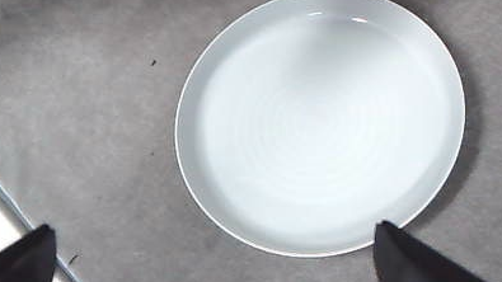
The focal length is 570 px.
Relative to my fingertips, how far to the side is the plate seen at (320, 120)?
right by 7.0 centimeters
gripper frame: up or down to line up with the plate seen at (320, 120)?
down
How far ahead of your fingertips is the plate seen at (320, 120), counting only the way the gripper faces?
24.5 centimeters
